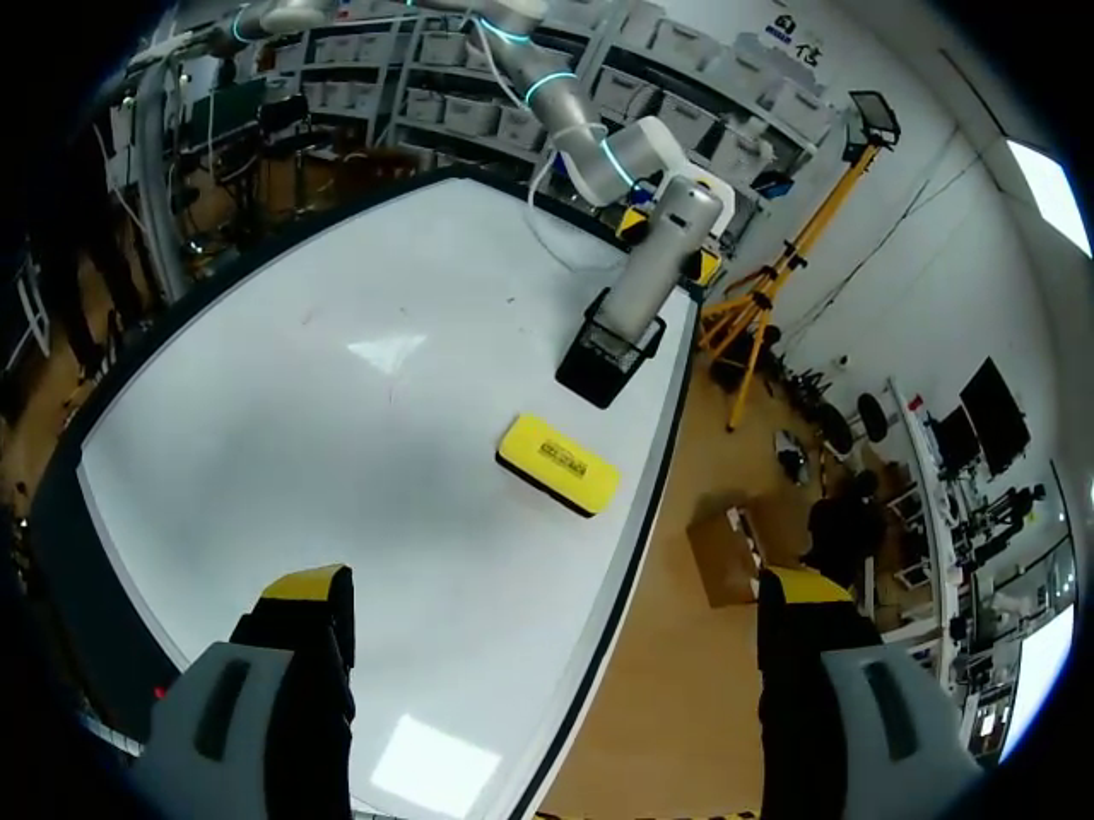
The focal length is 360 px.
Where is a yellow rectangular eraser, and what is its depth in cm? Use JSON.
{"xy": [549, 460], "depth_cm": 31.8}
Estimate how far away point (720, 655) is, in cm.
104.3
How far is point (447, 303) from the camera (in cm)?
42.1
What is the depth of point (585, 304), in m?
0.513
